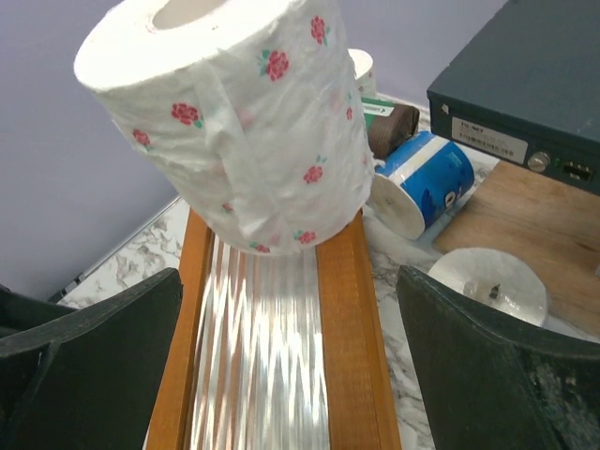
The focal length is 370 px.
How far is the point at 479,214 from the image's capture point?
50.6 cm

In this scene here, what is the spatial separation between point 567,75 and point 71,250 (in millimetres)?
745

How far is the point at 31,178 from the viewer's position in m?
0.567

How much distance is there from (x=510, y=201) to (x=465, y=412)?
49.4cm

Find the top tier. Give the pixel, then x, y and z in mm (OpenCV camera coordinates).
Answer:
(347,319), at (21, 44, 174)

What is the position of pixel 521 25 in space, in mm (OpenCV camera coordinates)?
(146, -134, 242)

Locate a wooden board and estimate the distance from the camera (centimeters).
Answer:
(506, 206), 50.1 centimeters

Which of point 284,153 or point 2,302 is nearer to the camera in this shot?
point 284,153

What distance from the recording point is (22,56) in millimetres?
492

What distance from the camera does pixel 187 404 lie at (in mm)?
172

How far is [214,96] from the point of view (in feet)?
0.405

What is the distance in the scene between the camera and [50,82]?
526 mm

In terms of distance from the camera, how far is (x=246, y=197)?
0.159m

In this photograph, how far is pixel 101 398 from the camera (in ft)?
0.297

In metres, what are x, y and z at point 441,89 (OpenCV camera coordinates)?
(0.089, -0.089, 0.236)

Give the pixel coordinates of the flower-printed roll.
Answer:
(234,122)

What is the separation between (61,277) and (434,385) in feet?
2.466

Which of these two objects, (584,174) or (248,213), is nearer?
(248,213)

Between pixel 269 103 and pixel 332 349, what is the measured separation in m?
0.109

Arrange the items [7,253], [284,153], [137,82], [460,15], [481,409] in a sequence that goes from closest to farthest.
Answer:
[481,409] → [137,82] → [284,153] → [460,15] → [7,253]
